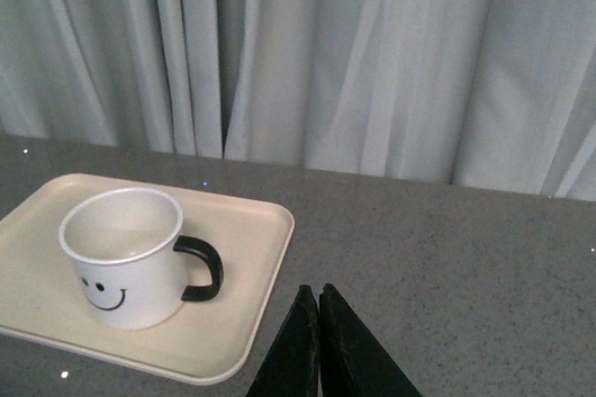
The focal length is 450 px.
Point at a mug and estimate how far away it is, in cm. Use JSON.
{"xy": [122, 242], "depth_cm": 39.8}
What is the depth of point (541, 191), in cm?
53.8
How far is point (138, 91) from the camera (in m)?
0.60
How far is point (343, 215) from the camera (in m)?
0.51
